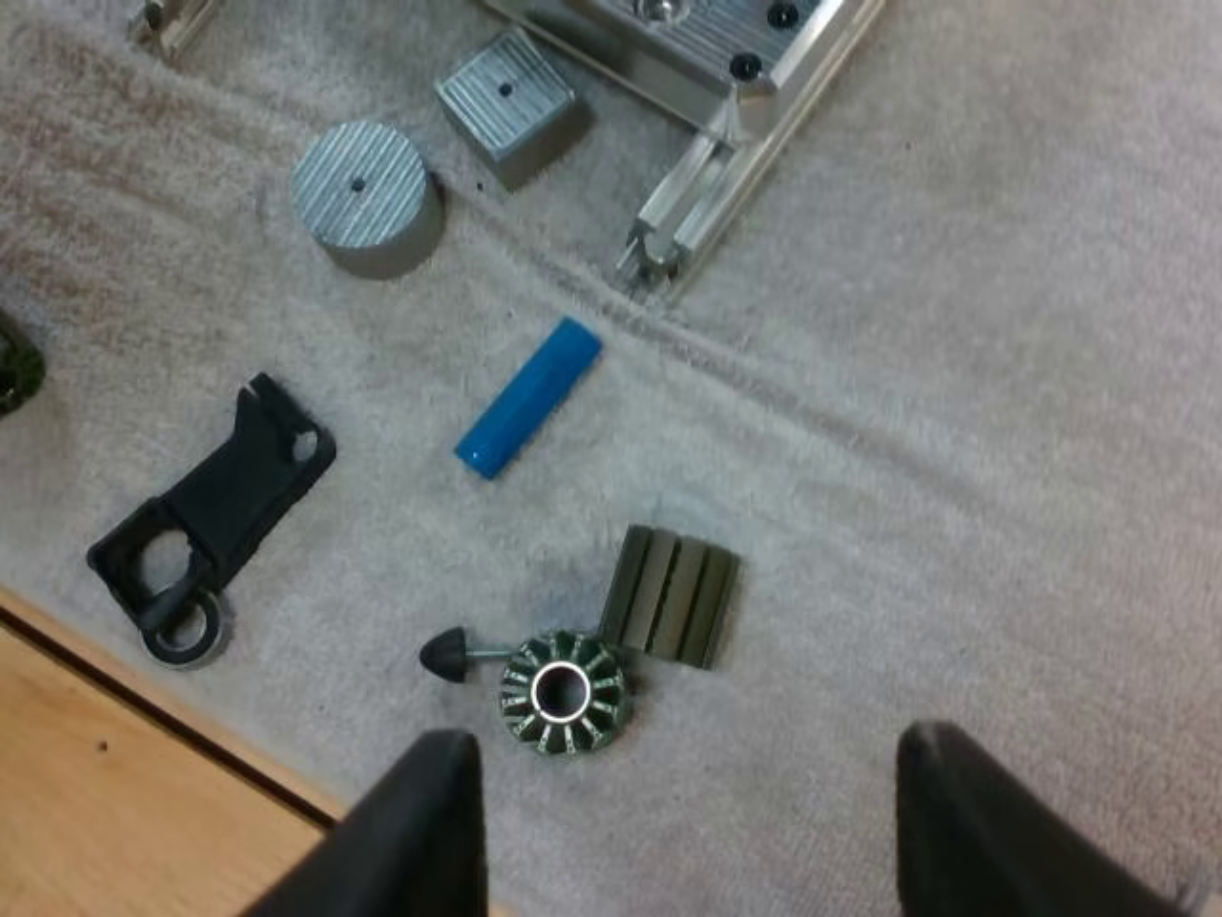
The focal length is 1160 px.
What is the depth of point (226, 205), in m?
0.455
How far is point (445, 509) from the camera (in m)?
0.425
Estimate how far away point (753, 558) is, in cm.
41.2
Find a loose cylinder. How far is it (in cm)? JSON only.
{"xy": [529, 398], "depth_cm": 41.6}
